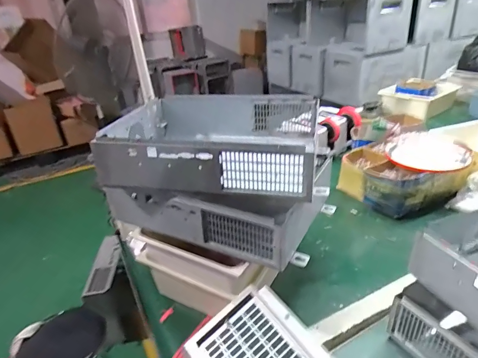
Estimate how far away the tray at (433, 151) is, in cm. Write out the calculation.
Edge pixels: (385, 149), (471, 154)
Physical size ≈ 28.0 cm
Apparent size = √((471 - 385)² + (154 - 149)²) = 86 px
Focal length ≈ 350 px
Depth = focal length × physical size / apparent size = 350 × 28.0 / 86 = 114.0 cm
